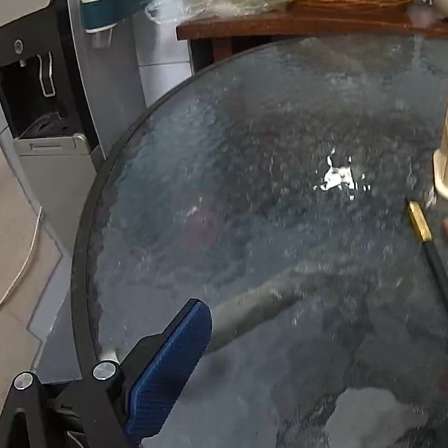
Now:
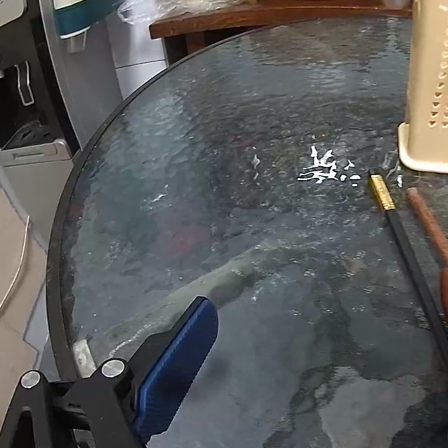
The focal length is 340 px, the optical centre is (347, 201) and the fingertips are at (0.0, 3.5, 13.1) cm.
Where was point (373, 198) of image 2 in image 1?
[410, 226]
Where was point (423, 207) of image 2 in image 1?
out of view
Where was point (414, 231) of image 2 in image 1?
out of view
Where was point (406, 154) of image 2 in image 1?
[442, 184]
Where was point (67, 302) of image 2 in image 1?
[94, 312]
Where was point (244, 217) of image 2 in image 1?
[281, 237]
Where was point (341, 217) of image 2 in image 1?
[379, 243]
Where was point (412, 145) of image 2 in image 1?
out of view
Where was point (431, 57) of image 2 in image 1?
out of view
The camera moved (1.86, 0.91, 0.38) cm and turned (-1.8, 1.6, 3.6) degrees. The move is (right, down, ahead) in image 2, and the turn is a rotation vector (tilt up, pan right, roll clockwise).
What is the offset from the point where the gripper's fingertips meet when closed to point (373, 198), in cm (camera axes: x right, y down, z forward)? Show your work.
Match in image 1: (410, 226)
Lens distortion: small
Without the rotation = (410, 226) rotated by (1.8, -1.6, -3.6) degrees = (401, 212)
Shift in x = 401 - 373 = 28 px
Pixels from centre = 401 - 347 = 54 px
Depth = (focal length × move right - pixels from centre × move ahead) / shift = (340 × 1.86 - 54 × 0.38) / 28 = (632.4 - 20.52) / 28 = 611.88 / 28 = 21.9 cm
Right of the camera = (x - centre x) × depth / focal length = (373 - 347) × 21.9 / 340 = 1.7 cm
Down from the camera = (y - centre y) × depth / focal length = (198 - 201) × 21.9 / 340 = -0.2 cm
From the fingertips = (right, down, depth) - fingertips = (1.7, -0.2, 21.9) - (0.0, 3.5, 13.1) = (1.7, -3.7, 8.8) cm
Is that point where the fingertips would close? no
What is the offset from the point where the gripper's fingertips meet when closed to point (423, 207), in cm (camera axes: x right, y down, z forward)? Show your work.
Match in image 1: out of view, so can't triangulate
Depth by eye ≈ 20.5 cm
Right of the camera = (x - centre x) × depth / focal length = (423 - 347) × 20.5 / 340 = 4.6 cm
Down from the camera = (y - centre y) × depth / focal length = (207 - 201) × 20.5 / 340 = 0.4 cm
From the fingertips = (right, down, depth) - fingertips = (4.6, 0.4, 20.5) - (0.0, 3.5, 13.1) = (4.6, -3.1, 7.4) cm
Is that point where the fingertips would close? no
